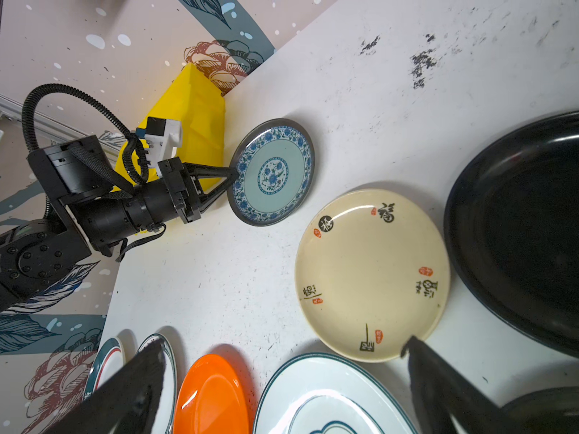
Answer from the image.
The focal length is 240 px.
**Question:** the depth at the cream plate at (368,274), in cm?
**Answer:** Approximately 24.5 cm.

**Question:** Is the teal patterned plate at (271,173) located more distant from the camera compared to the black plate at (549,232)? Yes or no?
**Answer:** Yes.

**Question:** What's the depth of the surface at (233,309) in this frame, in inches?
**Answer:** Approximately 14.0 in.

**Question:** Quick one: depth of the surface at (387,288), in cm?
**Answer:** Approximately 23.0 cm.

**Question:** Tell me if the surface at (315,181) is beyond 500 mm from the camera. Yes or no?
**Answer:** No.

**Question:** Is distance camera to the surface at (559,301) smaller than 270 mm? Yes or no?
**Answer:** Yes.

